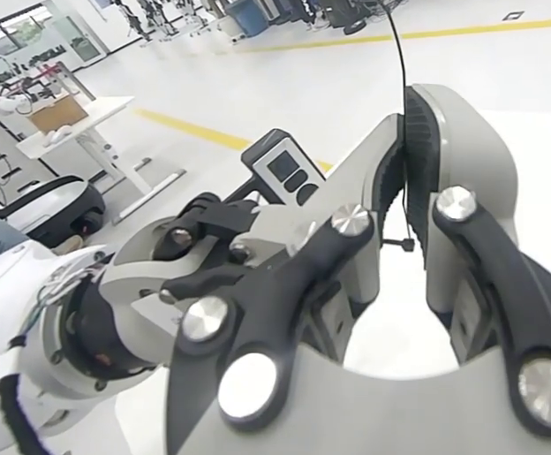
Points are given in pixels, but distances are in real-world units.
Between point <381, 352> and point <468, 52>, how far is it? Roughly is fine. 2.3 metres
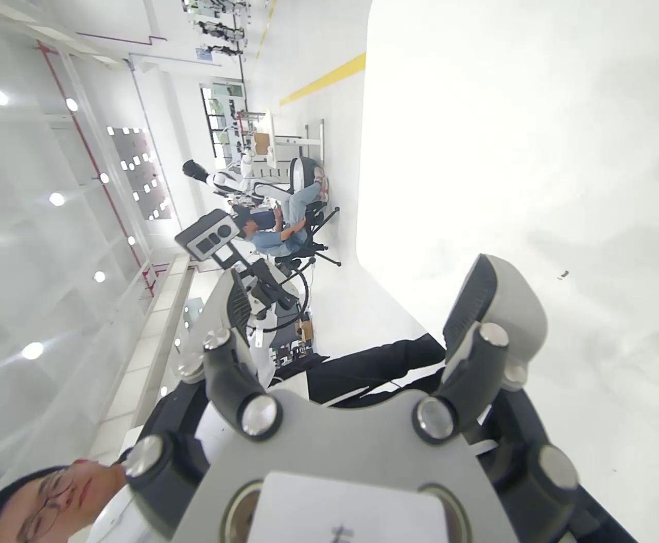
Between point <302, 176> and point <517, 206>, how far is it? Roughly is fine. 2.8 metres
